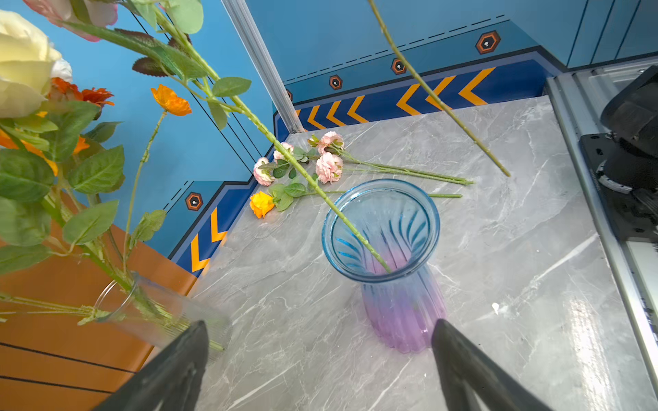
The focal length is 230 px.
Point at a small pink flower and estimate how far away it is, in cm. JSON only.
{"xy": [330, 163], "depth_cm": 57.7}
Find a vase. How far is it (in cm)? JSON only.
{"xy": [151, 313], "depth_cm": 34.7}
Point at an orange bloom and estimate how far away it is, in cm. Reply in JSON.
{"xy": [170, 101], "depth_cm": 36.8}
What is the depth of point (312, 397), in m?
0.327
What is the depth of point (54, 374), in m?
0.388
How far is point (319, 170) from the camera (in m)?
0.587
